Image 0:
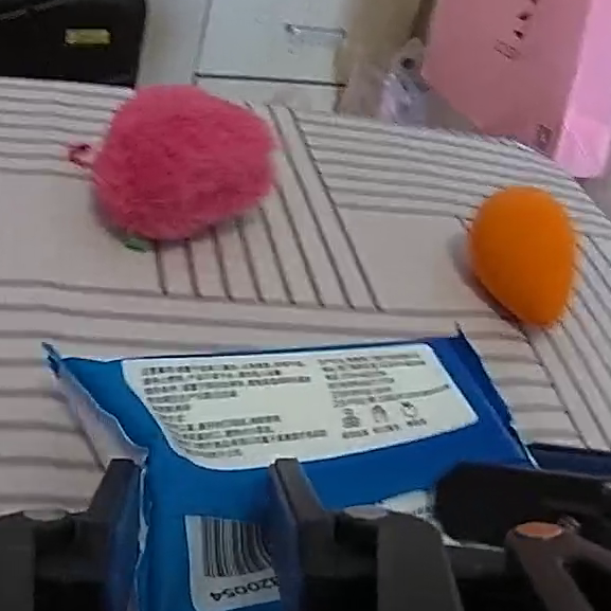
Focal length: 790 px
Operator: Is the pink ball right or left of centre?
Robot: Left.
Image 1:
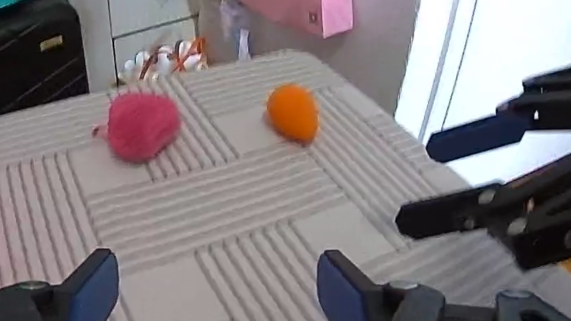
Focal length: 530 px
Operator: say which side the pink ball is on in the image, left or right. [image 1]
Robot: Left.
